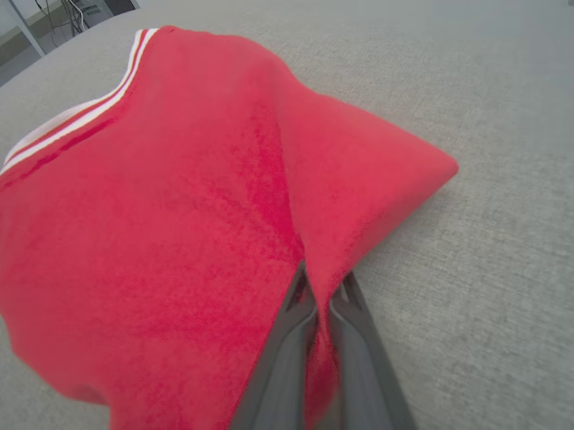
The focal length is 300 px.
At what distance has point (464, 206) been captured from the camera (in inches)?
4.27

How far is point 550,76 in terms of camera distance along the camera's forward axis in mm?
138

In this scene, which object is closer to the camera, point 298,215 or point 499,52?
point 298,215

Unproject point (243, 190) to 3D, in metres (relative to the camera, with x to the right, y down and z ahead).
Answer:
(-0.017, -0.010, 0.123)

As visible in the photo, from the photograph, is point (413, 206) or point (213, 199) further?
point (213, 199)

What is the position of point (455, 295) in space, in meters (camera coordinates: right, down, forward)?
(0.056, 0.027, 0.091)

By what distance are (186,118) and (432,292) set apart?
129mm

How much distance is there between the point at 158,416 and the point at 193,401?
0.012 metres

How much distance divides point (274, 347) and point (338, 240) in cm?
3.7

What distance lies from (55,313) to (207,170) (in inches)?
3.15

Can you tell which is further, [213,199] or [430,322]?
[213,199]

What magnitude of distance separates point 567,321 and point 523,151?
73 millimetres

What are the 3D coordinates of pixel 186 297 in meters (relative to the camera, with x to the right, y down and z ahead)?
(-0.037, 0.031, 0.110)

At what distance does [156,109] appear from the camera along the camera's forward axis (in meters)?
0.162

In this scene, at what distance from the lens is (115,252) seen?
12.6cm

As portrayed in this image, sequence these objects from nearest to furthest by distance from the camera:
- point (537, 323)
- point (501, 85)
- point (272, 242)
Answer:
point (537, 323)
point (272, 242)
point (501, 85)

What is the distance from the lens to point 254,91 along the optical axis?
12.9 centimetres

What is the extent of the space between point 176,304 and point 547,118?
17.6 centimetres

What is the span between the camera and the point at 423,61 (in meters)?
0.175

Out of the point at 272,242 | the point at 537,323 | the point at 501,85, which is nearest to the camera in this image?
the point at 537,323

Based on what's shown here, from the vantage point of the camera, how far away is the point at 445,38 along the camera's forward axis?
0.187 m

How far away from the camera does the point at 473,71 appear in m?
0.157

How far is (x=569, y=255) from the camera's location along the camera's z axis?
0.087m
